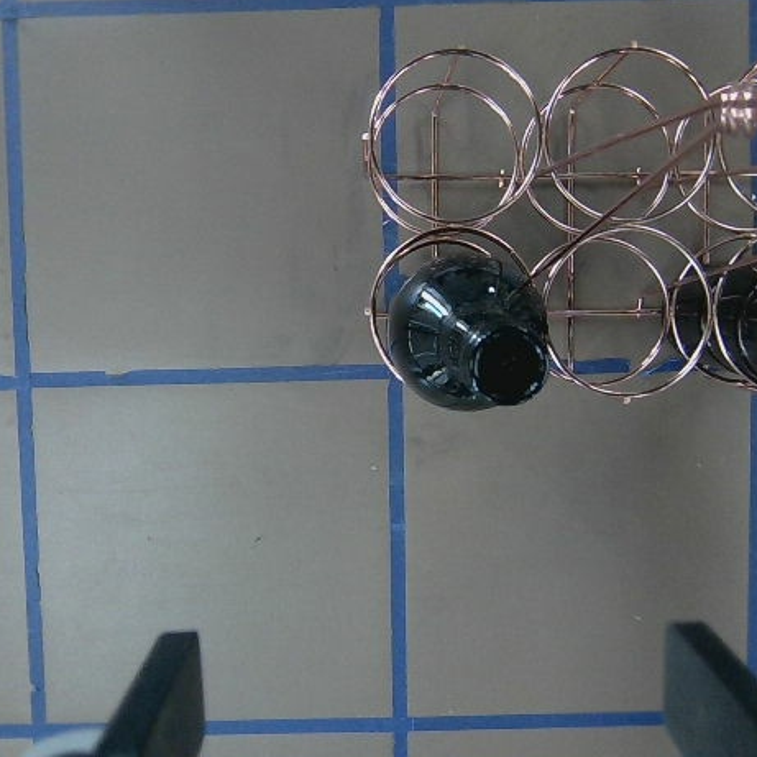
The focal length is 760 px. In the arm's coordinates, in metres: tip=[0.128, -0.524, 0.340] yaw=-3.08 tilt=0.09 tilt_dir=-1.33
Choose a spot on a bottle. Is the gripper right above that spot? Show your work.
Bottle: pixel (490, 337)
Spot straight below the gripper: (400, 447)
Gap right in the image ≈ 0.025 m
Gap up in the image ≈ 0.066 m
Image right, in the arm's axes = (cos(yaw), sin(yaw)) = (cos(-3.08), sin(-3.08)) = (-0.998, -0.062)
Image up, in the arm's axes = (-sin(yaw), cos(yaw)) = (0.062, -0.998)
Move = gap right × image right + gap up × image up = 0.025 × (-0.998, -0.062) + 0.066 × (0.062, -0.998) = (-0.021, -0.067) m
Goal = tip + move = (0.128, -0.524) + (-0.021, -0.067) = (0.107, -0.591) m
Distance to move = √((-0.021)² + (-0.067)²) = 0.070 m
Lined up (within 0.02 m)? 0.070 ≥ 0.02, so no
